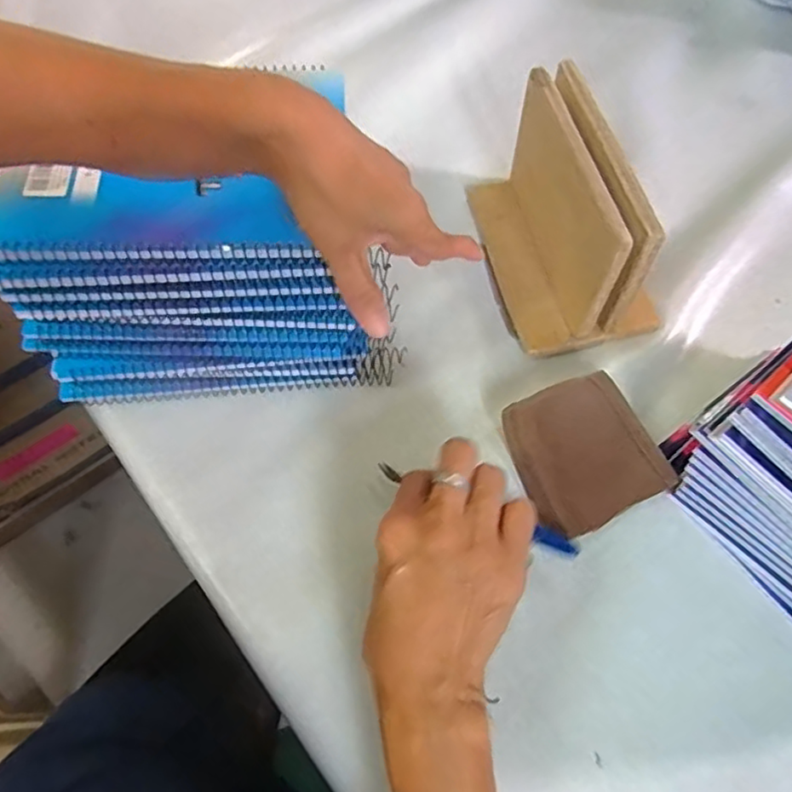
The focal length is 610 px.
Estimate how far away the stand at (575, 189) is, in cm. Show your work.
Endpoints: (534, 68), (622, 338)
Actual size ~ 19.3 cm
Size in the image = sqrt((622 - 534)**2 + (338 - 68)**2) = 284 px
Depth = focal length * actual size / size in the image = 610 * 19.3 / 284 = 41.5 cm
